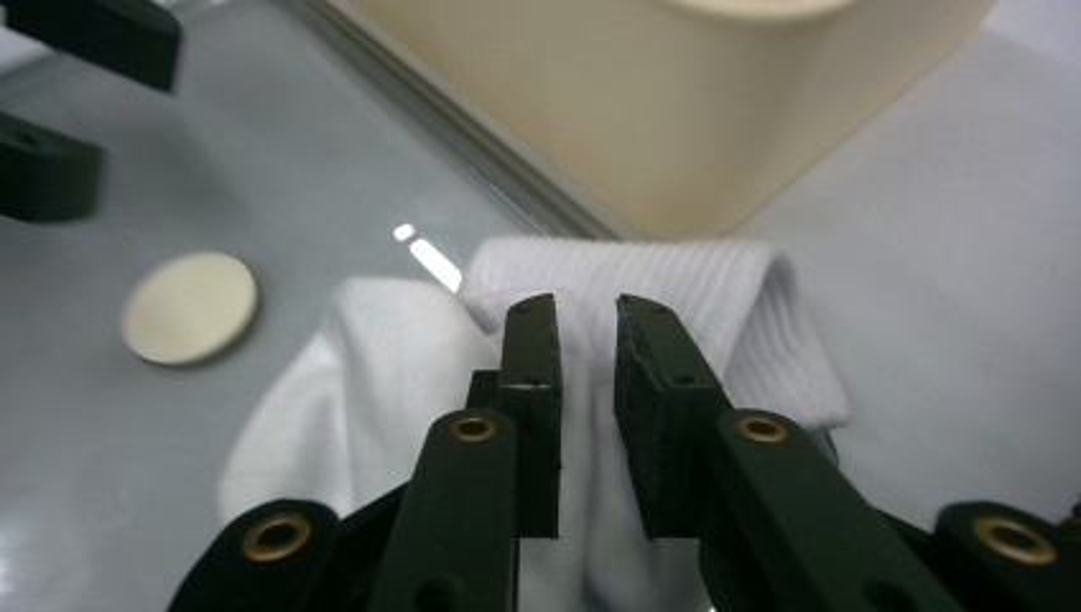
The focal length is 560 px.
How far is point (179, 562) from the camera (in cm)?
12.0
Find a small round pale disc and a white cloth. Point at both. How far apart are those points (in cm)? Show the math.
Small round pale disc: at (189, 312), depth ≈ 14.9 cm
White cloth: at (350, 457), depth ≈ 9.9 cm
Difference in the image plane ≈ 6.6 cm
Depth difference = 14.9 − 9.9 = 5.0 cm
Distance = √(difference in the image plane² + depth difference²) = √(6.6² + 5.0²) = 8.3 cm
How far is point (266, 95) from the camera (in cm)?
20.5
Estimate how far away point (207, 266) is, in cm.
15.7
